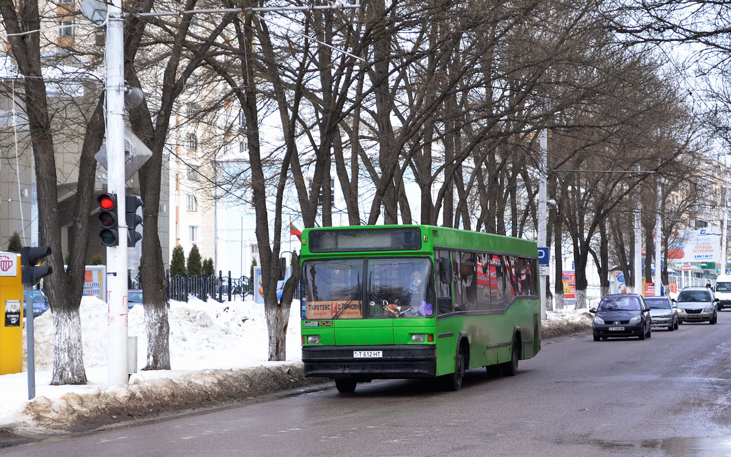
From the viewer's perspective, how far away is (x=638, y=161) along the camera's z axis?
32438mm

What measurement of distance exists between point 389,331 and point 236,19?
256 inches

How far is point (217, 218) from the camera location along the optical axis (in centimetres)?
7631

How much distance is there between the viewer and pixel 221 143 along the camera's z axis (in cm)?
2369

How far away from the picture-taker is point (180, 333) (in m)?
25.1

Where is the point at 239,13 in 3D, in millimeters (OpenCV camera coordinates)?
(-2092, -3575, 15977)

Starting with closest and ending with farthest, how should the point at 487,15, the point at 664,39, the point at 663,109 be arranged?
1. the point at 664,39
2. the point at 487,15
3. the point at 663,109

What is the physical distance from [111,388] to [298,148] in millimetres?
15327

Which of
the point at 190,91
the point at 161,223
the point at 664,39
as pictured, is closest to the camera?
the point at 664,39

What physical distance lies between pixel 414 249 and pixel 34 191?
112ft

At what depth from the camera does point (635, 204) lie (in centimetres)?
4566

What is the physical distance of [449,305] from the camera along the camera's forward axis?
16.1m

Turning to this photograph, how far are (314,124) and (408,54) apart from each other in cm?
452

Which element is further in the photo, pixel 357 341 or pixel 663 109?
pixel 663 109

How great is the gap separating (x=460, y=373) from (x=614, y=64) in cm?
612

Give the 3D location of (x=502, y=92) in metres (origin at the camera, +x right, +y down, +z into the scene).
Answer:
(3.61, -3.57, 25.28)

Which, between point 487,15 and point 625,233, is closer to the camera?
point 487,15

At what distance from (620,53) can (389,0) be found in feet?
19.8

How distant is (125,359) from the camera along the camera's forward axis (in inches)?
553

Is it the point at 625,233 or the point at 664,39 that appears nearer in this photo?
the point at 664,39

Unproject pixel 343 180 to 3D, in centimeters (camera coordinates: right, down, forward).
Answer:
(-54, -120, 2389)

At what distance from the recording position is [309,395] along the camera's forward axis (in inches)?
651

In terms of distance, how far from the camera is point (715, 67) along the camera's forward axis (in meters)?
14.7
